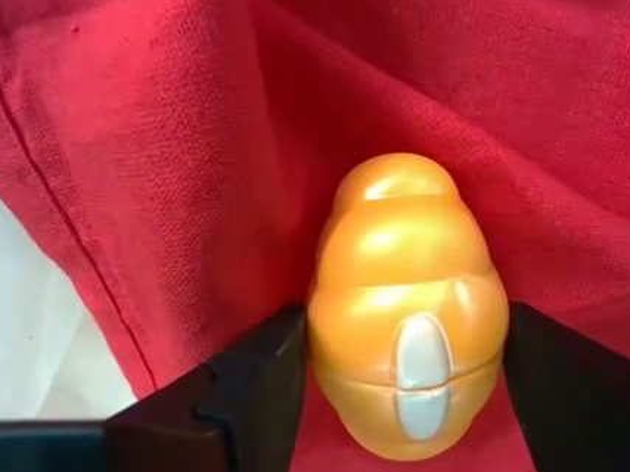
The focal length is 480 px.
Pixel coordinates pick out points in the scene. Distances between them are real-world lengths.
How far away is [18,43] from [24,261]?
5.2 cm

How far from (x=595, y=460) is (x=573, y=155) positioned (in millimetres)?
61

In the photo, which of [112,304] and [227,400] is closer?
[227,400]

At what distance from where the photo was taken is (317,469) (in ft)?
0.412

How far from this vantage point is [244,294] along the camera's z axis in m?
0.088

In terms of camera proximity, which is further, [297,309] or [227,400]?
[297,309]

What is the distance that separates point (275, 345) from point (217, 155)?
1.31 inches

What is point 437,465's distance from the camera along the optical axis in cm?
12.8

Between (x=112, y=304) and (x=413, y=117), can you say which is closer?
(x=413, y=117)

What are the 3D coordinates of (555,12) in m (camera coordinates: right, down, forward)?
(0.048, -0.044, 0.090)

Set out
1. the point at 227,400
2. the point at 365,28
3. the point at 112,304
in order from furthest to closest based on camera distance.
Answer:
the point at 112,304
the point at 365,28
the point at 227,400

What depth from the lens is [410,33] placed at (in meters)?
0.087

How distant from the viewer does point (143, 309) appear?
3.76 inches

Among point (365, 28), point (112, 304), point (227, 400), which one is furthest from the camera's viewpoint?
point (112, 304)

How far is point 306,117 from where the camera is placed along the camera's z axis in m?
0.086

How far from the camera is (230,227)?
0.261ft

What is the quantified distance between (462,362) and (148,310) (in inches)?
2.33

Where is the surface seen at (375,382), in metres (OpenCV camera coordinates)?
(0.011, 0.026, 0.082)

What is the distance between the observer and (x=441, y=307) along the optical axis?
79mm

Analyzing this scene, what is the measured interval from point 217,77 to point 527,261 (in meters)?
0.070

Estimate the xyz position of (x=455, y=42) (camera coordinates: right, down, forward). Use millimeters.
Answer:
(27, -38, 91)

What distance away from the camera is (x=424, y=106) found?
0.085 meters
